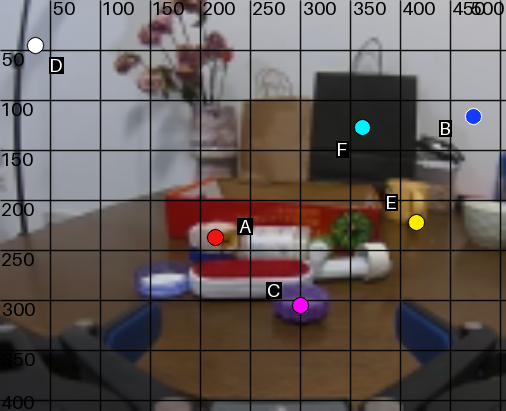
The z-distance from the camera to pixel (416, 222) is 64.1 cm.
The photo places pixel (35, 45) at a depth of 129.0 cm.
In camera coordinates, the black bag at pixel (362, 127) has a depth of 79.5 cm.
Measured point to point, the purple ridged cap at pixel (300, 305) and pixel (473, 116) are 77.7 cm apart.
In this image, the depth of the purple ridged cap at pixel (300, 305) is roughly 31.5 cm.
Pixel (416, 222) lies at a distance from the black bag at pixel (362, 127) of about 27.2 cm.
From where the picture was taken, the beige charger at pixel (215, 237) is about 42.4 cm away.
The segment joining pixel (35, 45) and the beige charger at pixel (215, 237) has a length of 149.8 cm.
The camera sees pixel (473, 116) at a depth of 78.5 cm.
